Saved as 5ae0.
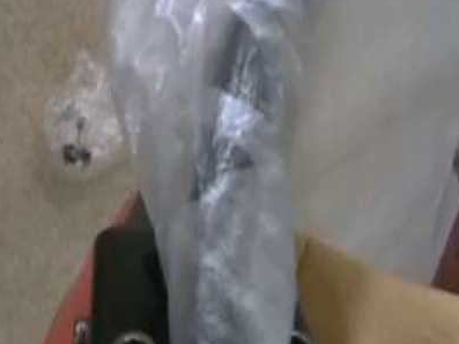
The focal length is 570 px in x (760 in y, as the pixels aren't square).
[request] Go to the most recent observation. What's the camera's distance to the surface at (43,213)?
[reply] 493 mm
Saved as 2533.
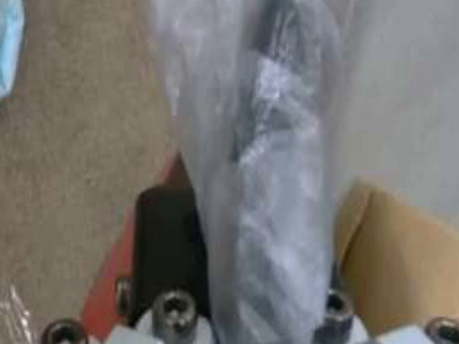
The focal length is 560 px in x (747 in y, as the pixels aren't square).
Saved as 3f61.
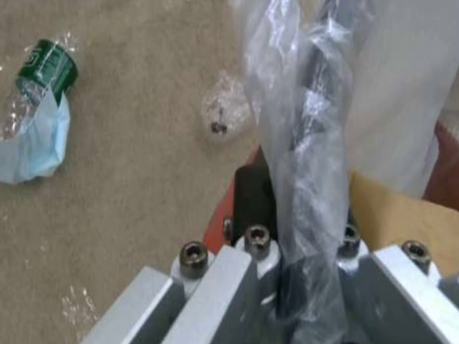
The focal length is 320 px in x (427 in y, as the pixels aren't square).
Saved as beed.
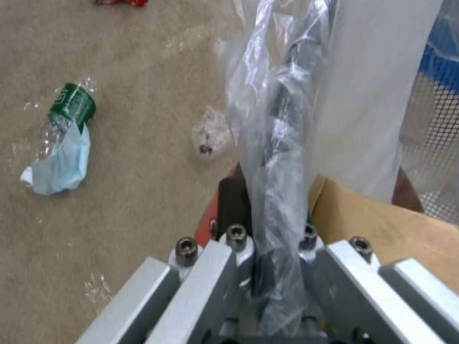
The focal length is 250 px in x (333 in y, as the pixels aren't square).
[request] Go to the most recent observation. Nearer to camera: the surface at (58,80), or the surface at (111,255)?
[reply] the surface at (111,255)
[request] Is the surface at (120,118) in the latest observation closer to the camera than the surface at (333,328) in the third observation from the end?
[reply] nope
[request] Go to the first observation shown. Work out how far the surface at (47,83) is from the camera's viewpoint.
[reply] 549 mm
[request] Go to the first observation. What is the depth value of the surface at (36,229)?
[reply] 484 mm
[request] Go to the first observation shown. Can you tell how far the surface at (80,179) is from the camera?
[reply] 515 mm
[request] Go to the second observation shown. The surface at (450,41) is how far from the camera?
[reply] 129 mm
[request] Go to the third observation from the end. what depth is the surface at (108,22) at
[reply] 487 mm
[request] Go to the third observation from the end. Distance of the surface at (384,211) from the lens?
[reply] 130 mm
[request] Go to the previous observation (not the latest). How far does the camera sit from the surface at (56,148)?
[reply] 435 mm
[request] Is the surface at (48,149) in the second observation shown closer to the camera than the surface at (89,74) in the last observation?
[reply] yep
